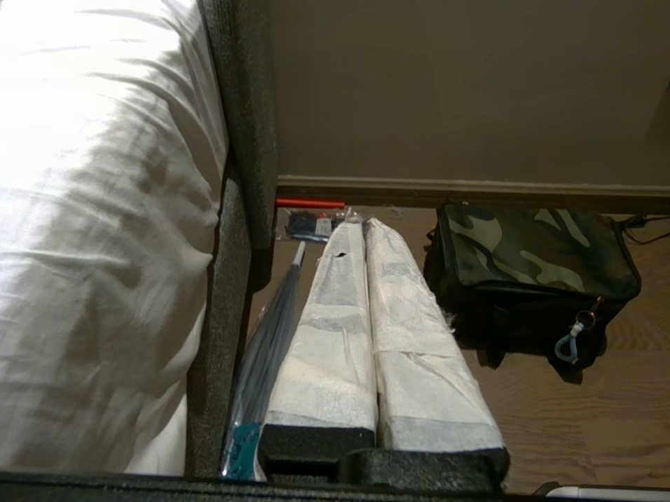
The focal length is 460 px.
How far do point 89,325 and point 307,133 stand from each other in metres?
0.73

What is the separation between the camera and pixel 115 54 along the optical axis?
38.0 centimetres

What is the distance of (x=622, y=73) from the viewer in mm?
833

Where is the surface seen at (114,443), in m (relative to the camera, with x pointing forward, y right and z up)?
(0.303, -0.152, -0.133)

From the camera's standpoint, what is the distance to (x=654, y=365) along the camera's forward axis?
0.83 meters

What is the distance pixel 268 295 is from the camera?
0.91 metres

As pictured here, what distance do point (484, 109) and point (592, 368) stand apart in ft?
1.72

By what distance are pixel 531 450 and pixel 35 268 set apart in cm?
74.6

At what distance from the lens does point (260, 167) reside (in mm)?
696

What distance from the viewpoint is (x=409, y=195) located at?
1049 millimetres

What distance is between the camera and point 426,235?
1.03 metres

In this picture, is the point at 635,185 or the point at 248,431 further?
the point at 635,185

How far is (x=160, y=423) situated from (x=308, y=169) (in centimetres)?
71.8

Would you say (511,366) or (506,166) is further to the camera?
(506,166)

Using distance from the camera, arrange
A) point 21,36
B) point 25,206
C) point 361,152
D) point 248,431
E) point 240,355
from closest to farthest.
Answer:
point 25,206 < point 21,36 < point 248,431 < point 240,355 < point 361,152

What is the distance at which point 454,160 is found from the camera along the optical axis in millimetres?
986

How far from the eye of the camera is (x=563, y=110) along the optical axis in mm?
889

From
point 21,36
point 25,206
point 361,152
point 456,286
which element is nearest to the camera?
point 25,206

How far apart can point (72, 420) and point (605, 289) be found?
2.464 feet

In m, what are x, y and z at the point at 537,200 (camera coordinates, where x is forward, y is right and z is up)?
(1.052, 0.466, 0.116)

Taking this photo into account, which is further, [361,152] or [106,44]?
[361,152]

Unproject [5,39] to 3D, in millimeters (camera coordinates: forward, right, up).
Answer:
(365, -272, 175)

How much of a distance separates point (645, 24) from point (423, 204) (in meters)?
0.51
